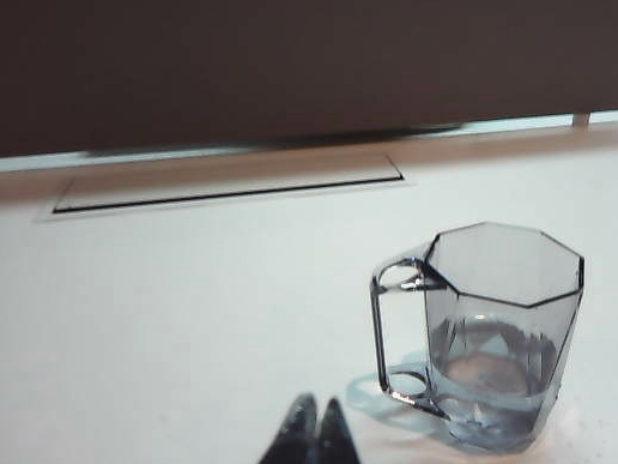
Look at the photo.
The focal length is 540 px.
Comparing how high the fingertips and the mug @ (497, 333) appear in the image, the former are lower.
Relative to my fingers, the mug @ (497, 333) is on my right.
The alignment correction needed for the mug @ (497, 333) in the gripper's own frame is 66 millimeters right and 97 millimeters down.
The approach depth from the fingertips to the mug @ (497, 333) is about 127 millimeters.
